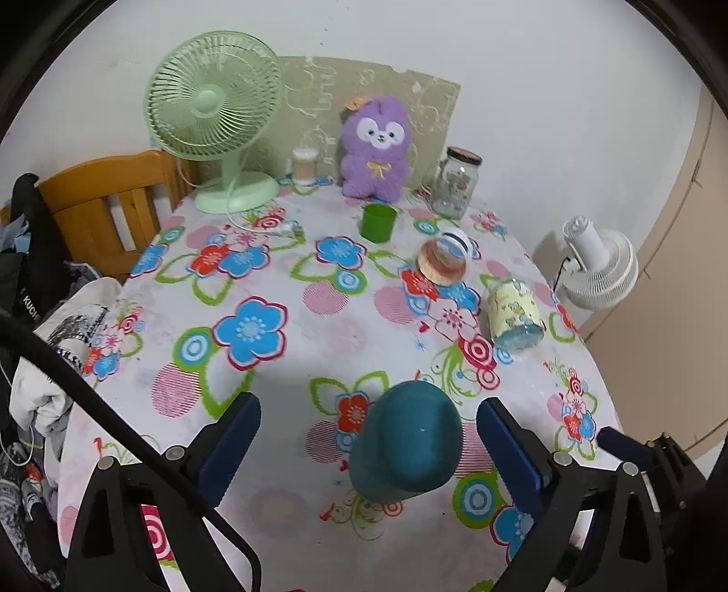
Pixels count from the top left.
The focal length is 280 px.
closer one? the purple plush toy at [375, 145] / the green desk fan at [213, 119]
The green desk fan, by the look of it.
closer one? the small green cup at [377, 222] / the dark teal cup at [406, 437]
The dark teal cup, by the look of it.
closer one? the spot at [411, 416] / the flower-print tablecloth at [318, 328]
The spot at [411, 416], by the look of it.
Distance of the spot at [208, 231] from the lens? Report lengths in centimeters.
Somewhere near 39.0 centimeters.
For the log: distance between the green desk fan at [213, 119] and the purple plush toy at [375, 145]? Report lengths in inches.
Just about 11.7 inches.
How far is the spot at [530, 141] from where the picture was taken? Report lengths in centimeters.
I'd estimate 52.8 centimeters.
